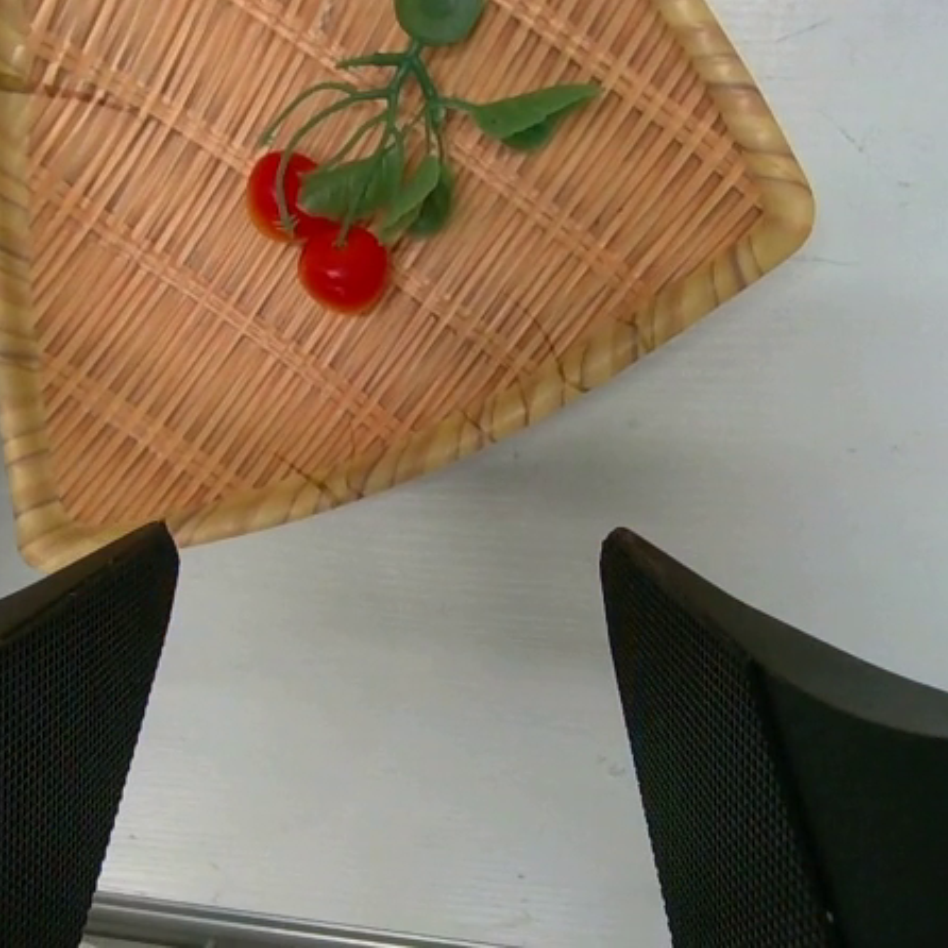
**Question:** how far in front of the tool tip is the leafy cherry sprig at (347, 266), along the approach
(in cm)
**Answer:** 10.4 centimeters ahead.

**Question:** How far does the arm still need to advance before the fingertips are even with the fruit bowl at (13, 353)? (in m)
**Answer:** Looks like 0.088 meters.

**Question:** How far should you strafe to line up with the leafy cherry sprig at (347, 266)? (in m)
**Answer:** Approximately 0.015 meters to the left.

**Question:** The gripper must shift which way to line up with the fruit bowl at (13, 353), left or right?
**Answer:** For the fruit bowl at (13, 353), it's left.

